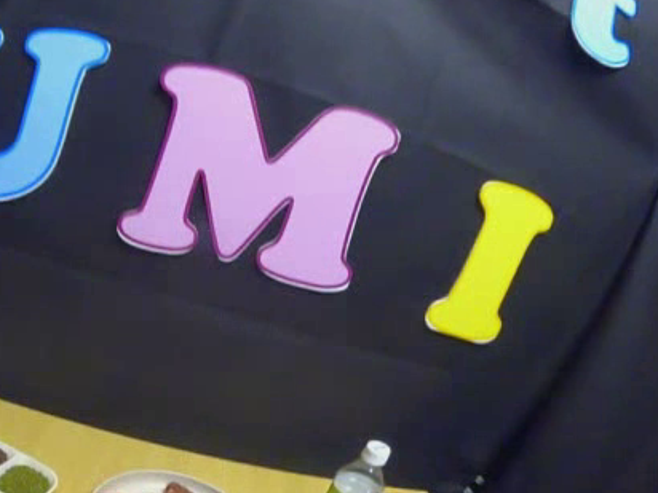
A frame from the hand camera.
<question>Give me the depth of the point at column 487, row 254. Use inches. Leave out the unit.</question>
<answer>31.6</answer>
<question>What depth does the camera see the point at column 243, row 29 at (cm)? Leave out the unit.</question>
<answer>65.9</answer>
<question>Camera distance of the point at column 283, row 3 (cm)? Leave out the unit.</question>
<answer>66.2</answer>
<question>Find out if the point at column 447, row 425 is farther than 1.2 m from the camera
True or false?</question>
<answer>False</answer>
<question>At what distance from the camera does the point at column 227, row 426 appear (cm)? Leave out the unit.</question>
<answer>78.0</answer>
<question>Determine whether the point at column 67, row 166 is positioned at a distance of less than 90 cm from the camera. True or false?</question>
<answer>True</answer>
